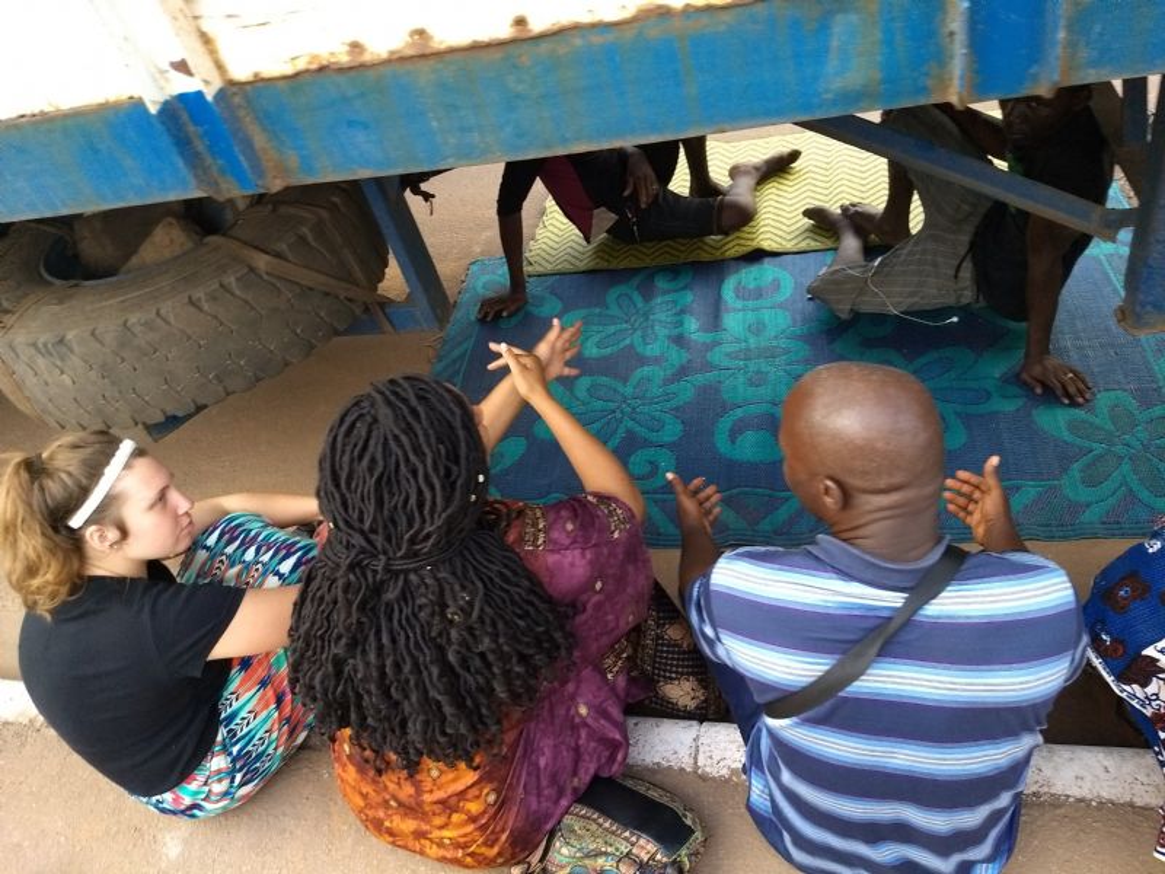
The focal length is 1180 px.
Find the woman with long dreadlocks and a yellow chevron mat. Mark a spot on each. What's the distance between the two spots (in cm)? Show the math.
Woman with long dreadlocks: pixel (466, 621), depth ≈ 170.2 cm
Yellow chevron mat: pixel (765, 230), depth ≈ 347.3 cm
Offset across the image ≈ 112.2 cm
Depth offset = 347.3 - 170.2 = 177.1 cm
Distance = √(offset across the image² + depth offset²) = √(112.2² + 177.1²) = 209.7 cm
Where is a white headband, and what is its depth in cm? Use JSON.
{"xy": [104, 484], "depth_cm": 191.6}
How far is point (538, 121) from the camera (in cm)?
165.9
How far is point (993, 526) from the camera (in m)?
2.00
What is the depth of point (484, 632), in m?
1.71
